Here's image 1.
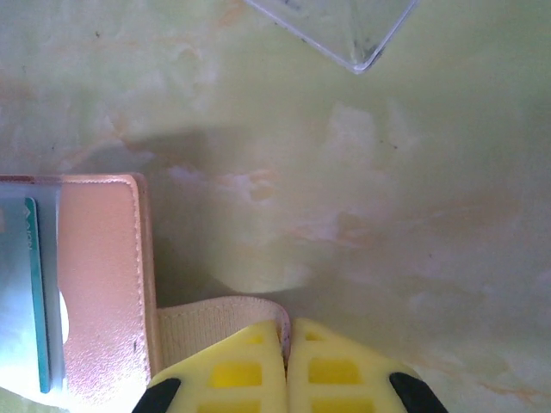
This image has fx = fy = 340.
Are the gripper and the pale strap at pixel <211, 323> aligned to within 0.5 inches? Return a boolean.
false

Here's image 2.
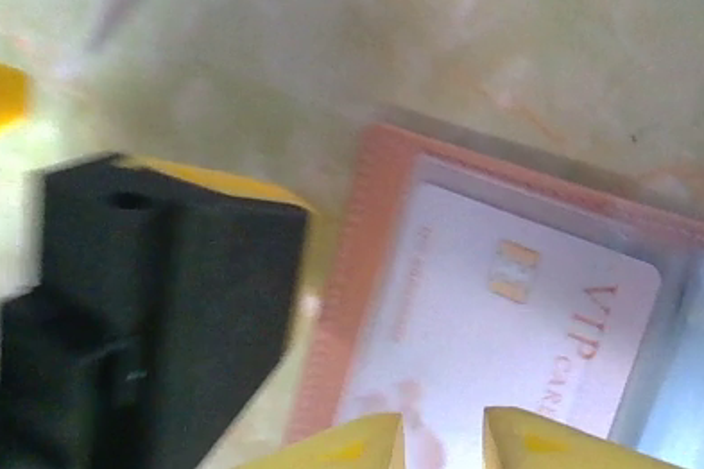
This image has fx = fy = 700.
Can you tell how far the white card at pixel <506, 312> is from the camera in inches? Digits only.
5.6

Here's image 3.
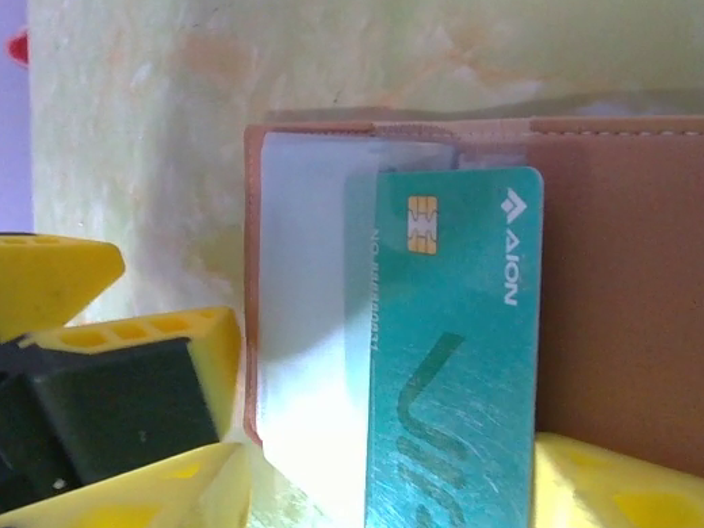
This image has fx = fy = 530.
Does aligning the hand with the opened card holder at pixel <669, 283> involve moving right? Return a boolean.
true

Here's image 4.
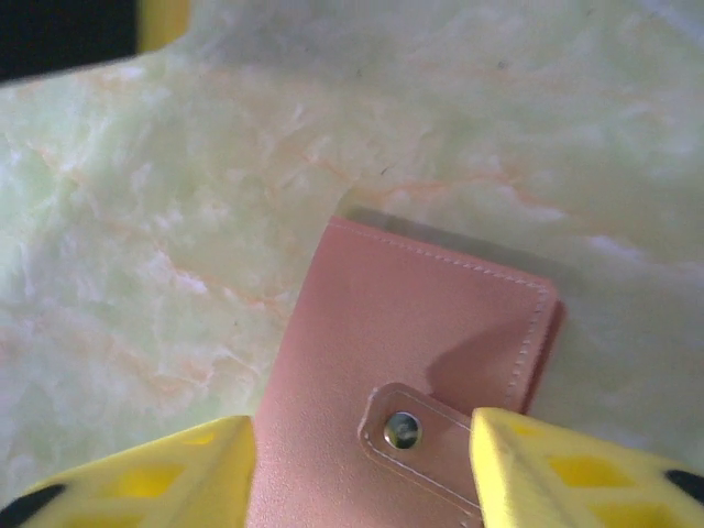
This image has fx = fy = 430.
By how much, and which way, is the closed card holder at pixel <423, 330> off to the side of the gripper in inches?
right: 0.7

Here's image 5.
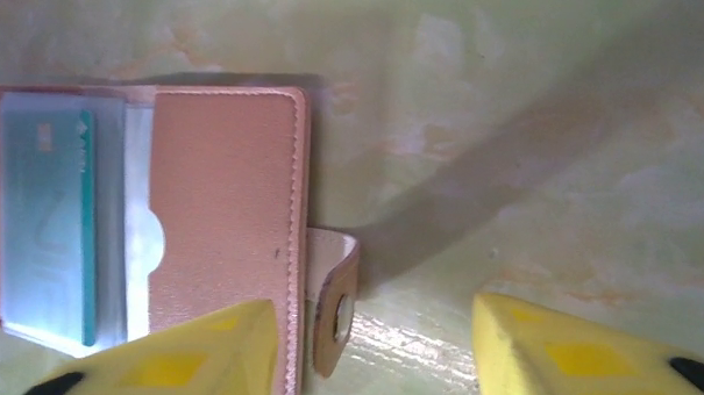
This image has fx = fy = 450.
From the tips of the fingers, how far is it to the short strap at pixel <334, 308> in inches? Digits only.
1.2

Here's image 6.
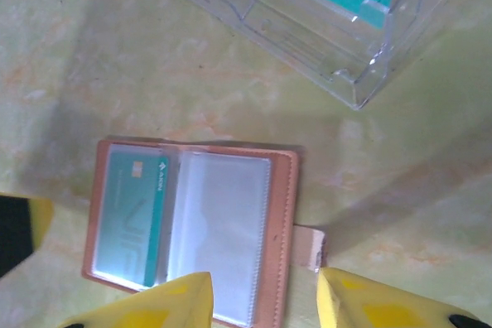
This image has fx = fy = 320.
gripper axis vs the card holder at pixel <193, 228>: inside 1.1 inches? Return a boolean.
false

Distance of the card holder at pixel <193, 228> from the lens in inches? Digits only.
8.0

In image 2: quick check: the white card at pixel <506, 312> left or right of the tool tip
right

